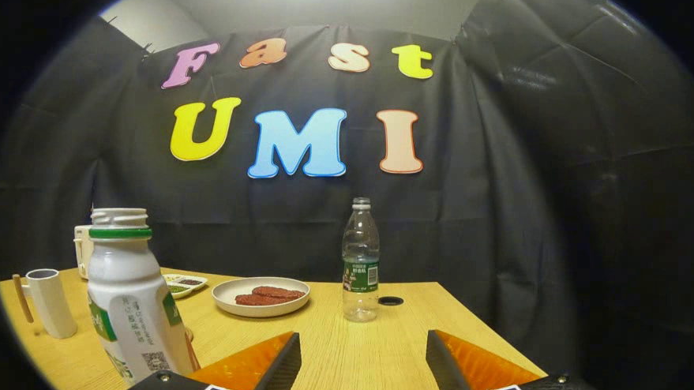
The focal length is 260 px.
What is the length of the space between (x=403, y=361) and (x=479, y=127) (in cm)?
94.3

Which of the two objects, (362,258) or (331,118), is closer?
(362,258)

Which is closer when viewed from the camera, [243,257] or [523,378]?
[523,378]

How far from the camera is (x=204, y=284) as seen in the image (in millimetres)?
557

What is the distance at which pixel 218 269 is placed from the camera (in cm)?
83.0

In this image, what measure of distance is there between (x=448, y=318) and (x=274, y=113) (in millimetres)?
971

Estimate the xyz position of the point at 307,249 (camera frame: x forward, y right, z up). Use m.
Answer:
(0.854, -0.136, -0.210)

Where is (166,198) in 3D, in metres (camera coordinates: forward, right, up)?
(0.882, -0.741, 0.019)

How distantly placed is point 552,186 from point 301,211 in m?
0.804

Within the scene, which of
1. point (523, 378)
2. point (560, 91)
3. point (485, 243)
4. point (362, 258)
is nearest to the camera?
point (523, 378)

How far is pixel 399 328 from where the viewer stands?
13.22 inches

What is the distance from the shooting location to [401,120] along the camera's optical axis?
0.968 m

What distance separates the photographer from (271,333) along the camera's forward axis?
31.3cm

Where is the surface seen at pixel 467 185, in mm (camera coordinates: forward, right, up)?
(853, 426, 52)

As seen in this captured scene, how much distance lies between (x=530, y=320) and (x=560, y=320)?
0.110 metres

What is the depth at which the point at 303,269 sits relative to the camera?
0.838 metres

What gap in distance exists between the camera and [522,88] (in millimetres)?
654

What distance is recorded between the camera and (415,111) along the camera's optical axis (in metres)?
0.981

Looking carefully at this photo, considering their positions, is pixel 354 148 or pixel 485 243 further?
pixel 354 148

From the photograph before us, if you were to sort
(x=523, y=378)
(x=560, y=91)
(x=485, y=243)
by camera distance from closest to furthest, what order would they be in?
(x=523, y=378) < (x=560, y=91) < (x=485, y=243)

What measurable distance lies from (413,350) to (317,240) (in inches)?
24.80

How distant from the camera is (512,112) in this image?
738 mm

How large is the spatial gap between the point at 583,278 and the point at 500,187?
441 millimetres
